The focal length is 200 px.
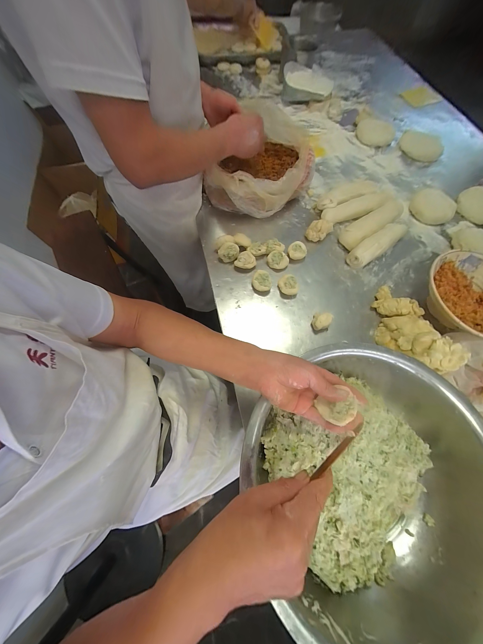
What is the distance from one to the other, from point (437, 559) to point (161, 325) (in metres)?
0.550

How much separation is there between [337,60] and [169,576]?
5.794 ft

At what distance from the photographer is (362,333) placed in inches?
19.06

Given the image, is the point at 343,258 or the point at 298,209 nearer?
the point at 343,258

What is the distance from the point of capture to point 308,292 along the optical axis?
52.1 centimetres

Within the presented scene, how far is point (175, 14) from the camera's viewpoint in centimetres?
33.1

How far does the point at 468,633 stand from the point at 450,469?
20.0 centimetres

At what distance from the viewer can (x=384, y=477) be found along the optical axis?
31.9 cm

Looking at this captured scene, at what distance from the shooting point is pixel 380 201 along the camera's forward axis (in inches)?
22.70

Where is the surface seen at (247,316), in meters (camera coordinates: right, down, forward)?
(0.015, -0.013, 0.498)

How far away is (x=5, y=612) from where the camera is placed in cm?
14.8

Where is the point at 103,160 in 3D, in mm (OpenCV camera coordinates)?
(-289, -339, 427)

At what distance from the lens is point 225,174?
0.547 meters

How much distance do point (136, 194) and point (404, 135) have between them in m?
0.907

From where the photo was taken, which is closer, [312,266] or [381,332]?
[381,332]

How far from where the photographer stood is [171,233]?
58.3 cm

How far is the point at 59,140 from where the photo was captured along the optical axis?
1.120 metres

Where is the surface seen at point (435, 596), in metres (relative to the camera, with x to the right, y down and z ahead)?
(0.264, 0.374, 0.277)

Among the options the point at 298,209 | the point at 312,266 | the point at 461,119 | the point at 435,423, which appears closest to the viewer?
the point at 435,423

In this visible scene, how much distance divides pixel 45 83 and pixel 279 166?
0.562 m

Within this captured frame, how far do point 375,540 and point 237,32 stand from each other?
5.857 feet

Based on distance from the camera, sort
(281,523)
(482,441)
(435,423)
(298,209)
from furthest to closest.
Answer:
1. (298,209)
2. (435,423)
3. (482,441)
4. (281,523)

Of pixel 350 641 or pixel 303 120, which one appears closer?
pixel 350 641
